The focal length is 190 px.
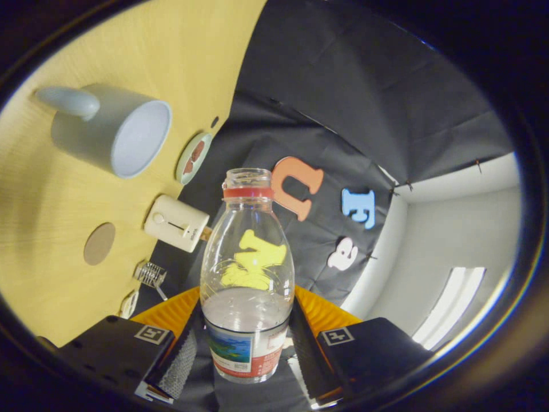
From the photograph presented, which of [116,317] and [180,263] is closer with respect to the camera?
[116,317]

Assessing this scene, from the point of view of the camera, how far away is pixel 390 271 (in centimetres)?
153.9

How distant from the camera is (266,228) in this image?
10.5cm

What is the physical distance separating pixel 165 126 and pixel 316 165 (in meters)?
0.95

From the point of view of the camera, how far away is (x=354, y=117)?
0.83 metres

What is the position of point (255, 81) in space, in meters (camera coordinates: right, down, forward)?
(-0.064, -0.707, 0.727)

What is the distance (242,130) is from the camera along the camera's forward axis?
0.82m

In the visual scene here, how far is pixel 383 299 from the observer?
1.45m

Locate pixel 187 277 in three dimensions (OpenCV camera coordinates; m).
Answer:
(-0.389, 0.377, 0.736)

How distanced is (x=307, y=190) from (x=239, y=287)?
92.5 cm

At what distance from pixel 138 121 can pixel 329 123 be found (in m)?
1.04

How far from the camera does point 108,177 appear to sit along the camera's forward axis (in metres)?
0.18

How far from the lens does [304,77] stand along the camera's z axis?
657 millimetres

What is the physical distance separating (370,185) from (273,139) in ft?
2.61

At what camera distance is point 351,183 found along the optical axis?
1132 millimetres

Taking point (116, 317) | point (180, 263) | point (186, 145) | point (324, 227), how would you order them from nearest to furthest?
point (116, 317), point (186, 145), point (180, 263), point (324, 227)

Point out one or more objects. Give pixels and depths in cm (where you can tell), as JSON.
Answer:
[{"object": "wooden table", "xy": [48, 194]}, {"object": "round brown coaster", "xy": [98, 244], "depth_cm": 19.6}, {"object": "pale grey cup", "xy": [114, 134], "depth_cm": 7.4}, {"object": "small wire rack", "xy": [151, 274]}, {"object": "small plate", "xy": [193, 158]}, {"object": "white toaster", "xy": [176, 224], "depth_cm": 40.4}]

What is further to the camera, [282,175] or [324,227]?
[324,227]
